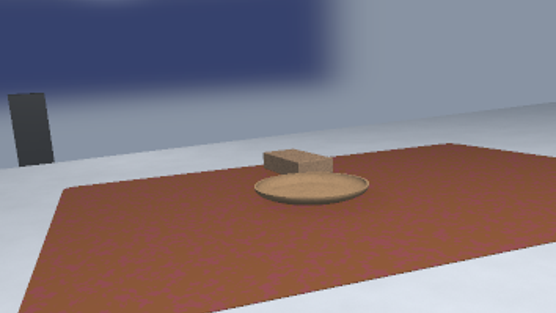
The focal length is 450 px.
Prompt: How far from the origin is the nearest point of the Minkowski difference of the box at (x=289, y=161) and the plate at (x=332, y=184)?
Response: Approx. 1.6 cm.

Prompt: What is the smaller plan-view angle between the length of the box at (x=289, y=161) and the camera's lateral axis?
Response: Approx. 65°.

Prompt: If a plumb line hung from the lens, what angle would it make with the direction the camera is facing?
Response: Approx. 81°.

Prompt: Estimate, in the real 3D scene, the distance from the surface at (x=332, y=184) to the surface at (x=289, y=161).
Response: Approx. 8.6 cm.

